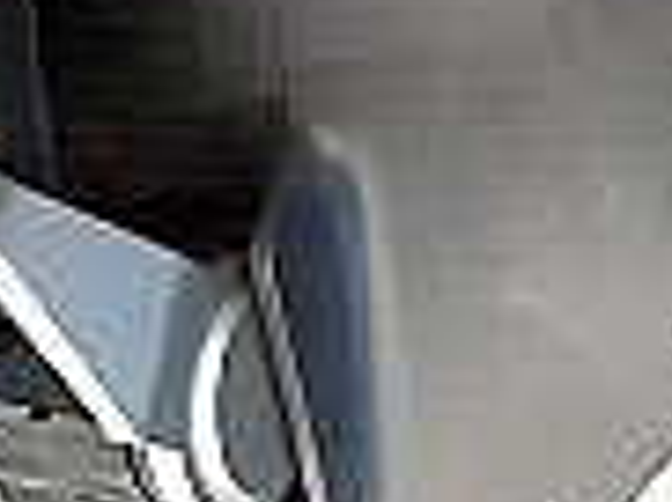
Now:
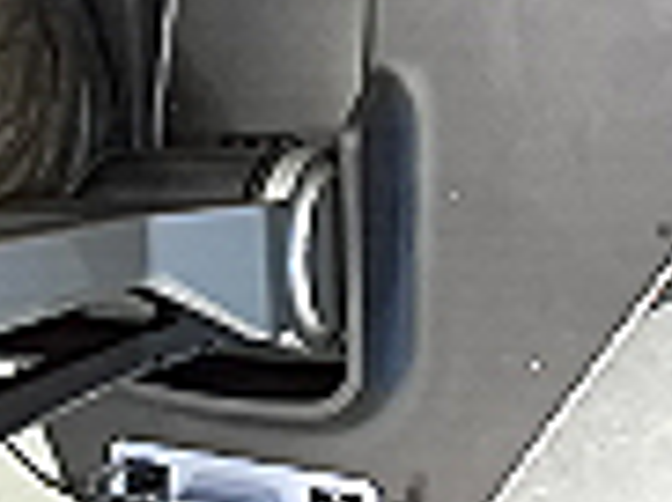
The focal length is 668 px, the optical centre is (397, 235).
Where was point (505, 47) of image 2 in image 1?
[470, 92]
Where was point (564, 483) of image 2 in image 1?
hidden
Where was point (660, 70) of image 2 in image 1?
out of view
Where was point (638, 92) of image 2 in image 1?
out of view
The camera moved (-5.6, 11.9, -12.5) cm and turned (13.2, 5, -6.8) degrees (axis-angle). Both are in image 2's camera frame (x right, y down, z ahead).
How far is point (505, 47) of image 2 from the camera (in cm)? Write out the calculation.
In image 1: (470, 92)
Lens distortion: small
With the camera's turn undone = (470, 92) rotated by (-13.2, -5, 6.8) degrees = (417, 254)
Shift in y = 254 - 47 = 207 px
Pixels from centre = 254 - 235 = 19 px
Depth = (focal length * move down - pixels from centre * move ahead) / shift = (668 * 11.9 - 19 * (-12.5)) / 207 = (7949.2 - (-237.5)) / 207 = 8186.7 / 207 = 39.5 cm
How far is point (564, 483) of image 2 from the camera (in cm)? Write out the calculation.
In image 1: hidden, so can't triangulate
Estimated depth ~ 72.6 cm
